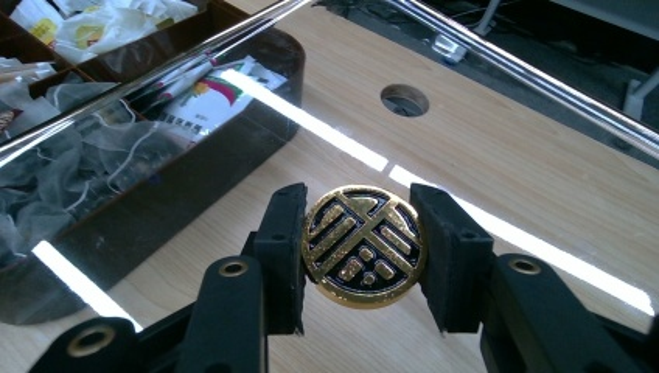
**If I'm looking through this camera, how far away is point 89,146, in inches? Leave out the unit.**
7.6

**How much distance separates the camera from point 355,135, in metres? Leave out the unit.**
0.301

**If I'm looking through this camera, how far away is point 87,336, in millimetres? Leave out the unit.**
55

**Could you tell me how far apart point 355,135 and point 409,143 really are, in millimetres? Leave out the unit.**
49

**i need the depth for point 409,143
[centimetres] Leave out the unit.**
30.3

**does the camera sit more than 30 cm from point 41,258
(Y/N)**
N

